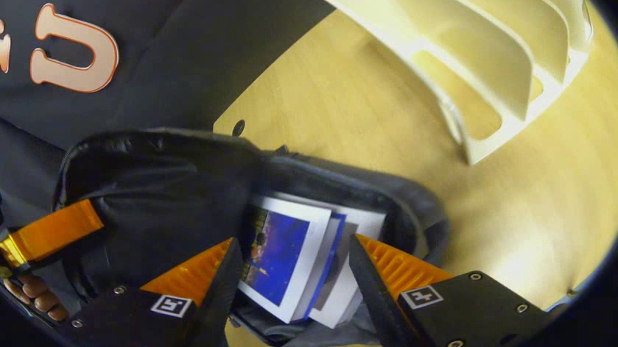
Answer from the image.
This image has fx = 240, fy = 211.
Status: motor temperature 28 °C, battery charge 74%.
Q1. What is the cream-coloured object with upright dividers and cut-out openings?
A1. A rack with slots

Q2. Please determine whether pixel (350, 57) is closer to the camera than pixel (427, 181).
A2. no

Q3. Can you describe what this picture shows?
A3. A gripper with orange and black fingers reaches over an open black bag holding flat printed items, on a light wooden surface beside a cream-white rack.

Q4. i need the depth for pixel (419, 167)
I need it in centimeters. No need to be exact.
A4. 26 cm

Q5. Depth check: which is nearer the camera, pixel (285, 62) or the white bookshelf @ (473, 51)?
A5. the white bookshelf @ (473, 51)

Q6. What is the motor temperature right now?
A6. The motor temperature is 28 °C.

Q7. Let me check the distance from the white bookshelf @ (473, 51) to pixel (350, 57). I need it in centimeters. No need to be exact.
A7. 23 cm

